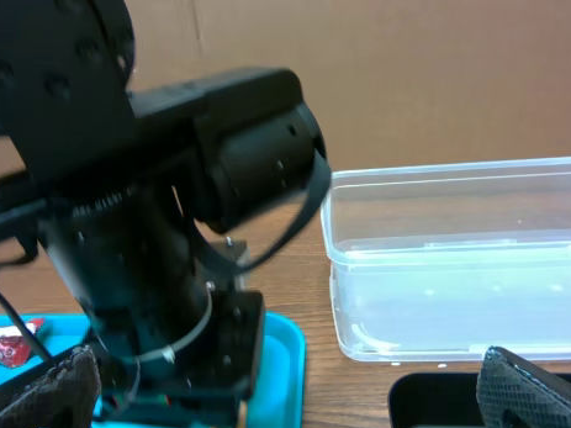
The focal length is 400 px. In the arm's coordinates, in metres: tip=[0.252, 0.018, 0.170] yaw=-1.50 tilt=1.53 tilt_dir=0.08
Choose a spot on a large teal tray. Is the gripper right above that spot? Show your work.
Large teal tray: pixel (278, 401)
Spot straight below the gripper: below the image
Gap right in the image ≈ -0.025 m
Gap up in the image ≈ 0.140 m
Image right, in the arm's axes = (cos(yaw), sin(yaw)) = (cos(-1.50), sin(-1.50)) = (0.071, -0.997)
Image up, in the arm's axes = (-sin(yaw), cos(yaw)) = (0.997, 0.071)
Move = gap right × image right + gap up × image up = -0.025 × (0.071, -0.997) + 0.140 × (0.997, 0.071) = (0.138, 0.035) m
Goal = tip + move = (0.252, 0.018) + (0.138, 0.035) = (0.390, 0.053) m
Distance to move = √(0.138² + 0.035²) = 0.142 m
Lined up (within 0.02 m)? 0.142 ≥ 0.02, so no
